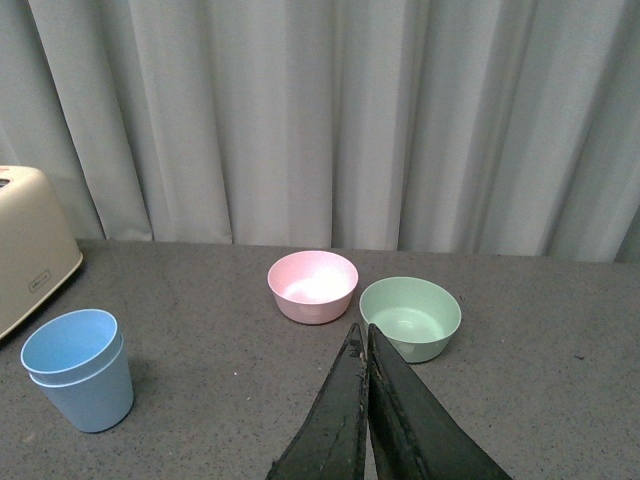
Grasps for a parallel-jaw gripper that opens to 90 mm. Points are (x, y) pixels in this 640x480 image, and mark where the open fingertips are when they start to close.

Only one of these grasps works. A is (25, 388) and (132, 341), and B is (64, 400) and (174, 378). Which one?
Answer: A

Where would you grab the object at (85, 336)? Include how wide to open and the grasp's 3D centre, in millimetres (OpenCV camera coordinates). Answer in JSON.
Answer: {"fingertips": [[24, 386], [130, 339]], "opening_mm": 90, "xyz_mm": [-223, 109, 368]}

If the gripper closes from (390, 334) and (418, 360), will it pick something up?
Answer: No

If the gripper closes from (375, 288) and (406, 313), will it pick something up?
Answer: Yes

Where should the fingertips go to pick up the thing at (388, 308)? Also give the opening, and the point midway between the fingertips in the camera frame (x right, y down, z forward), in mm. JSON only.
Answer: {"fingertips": [[428, 339], [458, 367]], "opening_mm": 48, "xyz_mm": [138, 122, 449]}

